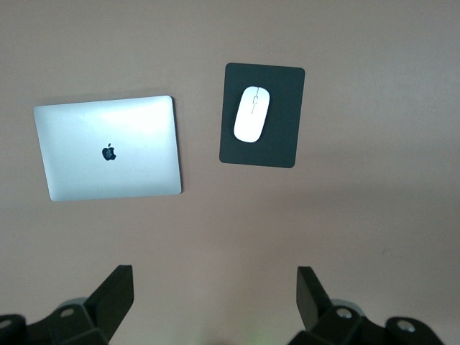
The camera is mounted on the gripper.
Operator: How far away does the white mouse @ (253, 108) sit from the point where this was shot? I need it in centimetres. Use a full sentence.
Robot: The distance from the camera to the white mouse @ (253, 108) is 56.4 centimetres.
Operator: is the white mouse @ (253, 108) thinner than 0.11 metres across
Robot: yes
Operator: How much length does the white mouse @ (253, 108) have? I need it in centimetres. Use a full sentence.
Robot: Measured end to end, the white mouse @ (253, 108) is approximately 11.2 centimetres.
